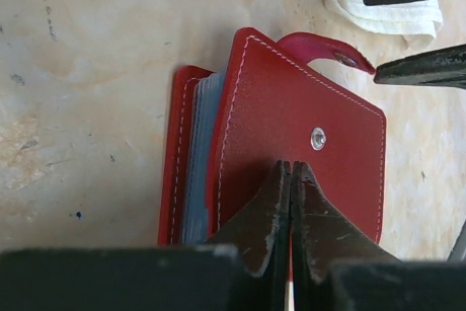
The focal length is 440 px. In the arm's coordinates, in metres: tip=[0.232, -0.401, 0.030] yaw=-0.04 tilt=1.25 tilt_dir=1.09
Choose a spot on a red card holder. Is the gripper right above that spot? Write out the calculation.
Red card holder: at (282, 100)
Going straight down, the gripper lands at: (247, 173)
Gap right in the image ≈ -0.005 m (as if seen from straight overhead; perspective puts the point's pixel right of the landing spot)
Gap up in the image ≈ 0.025 m
Image right, in the arm's axes = (cos(yaw), sin(yaw)) = (cos(-0.04), sin(-0.04)) = (0.999, -0.040)
Image up, in the arm's axes = (-sin(yaw), cos(yaw)) = (0.040, 0.999)
Move = gap right * image right + gap up * image up = -0.005 * (0.999, -0.040) + 0.025 * (0.040, 0.999) = (-0.004, 0.025) m
New position = tip + move = (0.232, -0.401) + (-0.004, 0.025) = (0.228, -0.376) m
Distance to move = sqrt((-0.004)^2 + 0.025^2) = 0.025 m
Lined up (within 0.02 m)? 0.025 >= 0.02, so no
